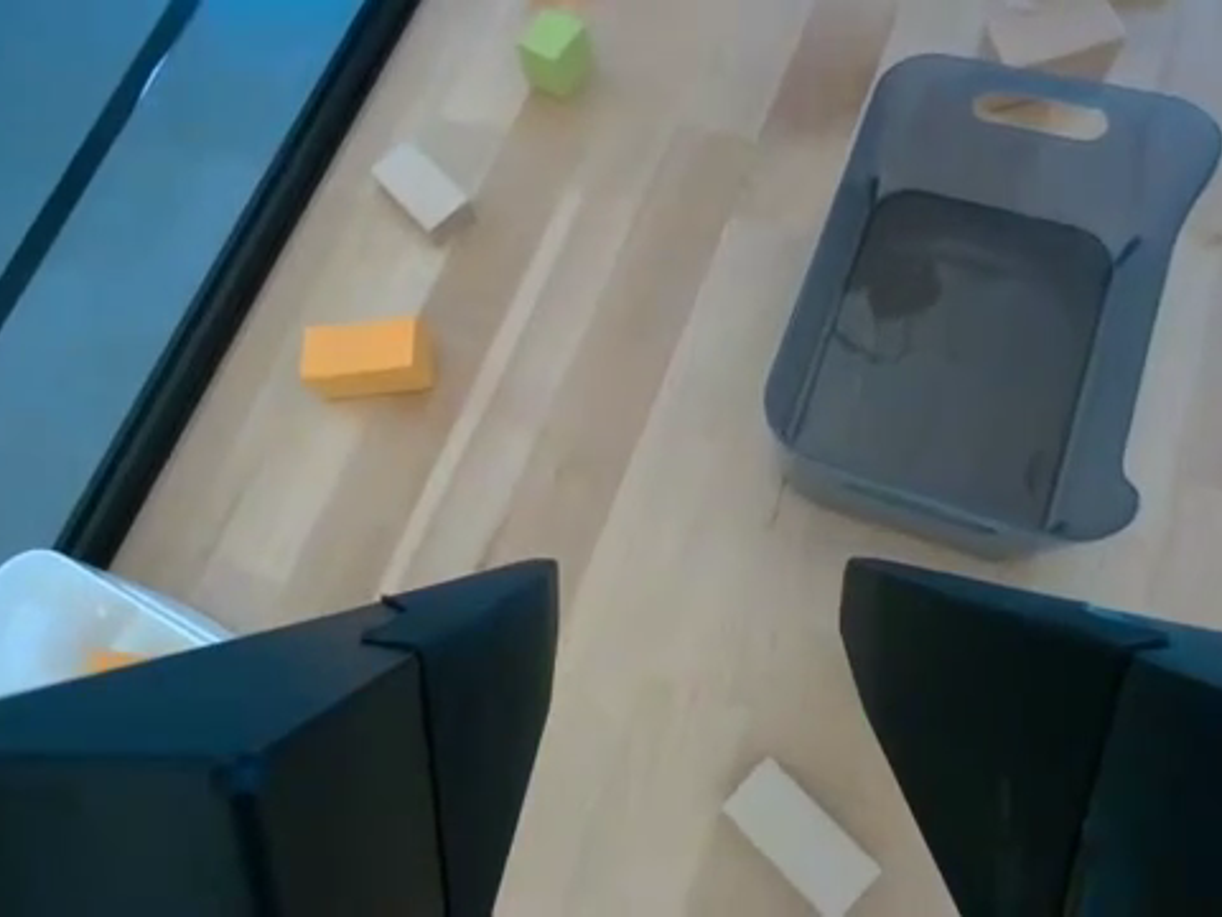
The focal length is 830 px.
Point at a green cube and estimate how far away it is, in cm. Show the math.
Location: (556, 49)
Endpoints: (520, 53), (591, 53)
Size in pixels = 591 − 520 = 71 px
True size ≈ 4.1 cm
Distance = focal length × true size ÷ size in pixels = 830 × 4.1 ÷ 71 = 47.9 cm
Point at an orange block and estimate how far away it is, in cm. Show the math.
Location: (370, 357)
Endpoints: (300, 365), (432, 352)
Size in pixels = √((432 − 300)² + (365 − 352)²) = 133 px
True size ≈ 6.8 cm
Distance = focal length × true size ÷ size in pixels = 830 × 6.8 ÷ 133 = 42.4 cm
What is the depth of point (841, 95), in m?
0.462
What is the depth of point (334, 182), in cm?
49.4
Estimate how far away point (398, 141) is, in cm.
49.8
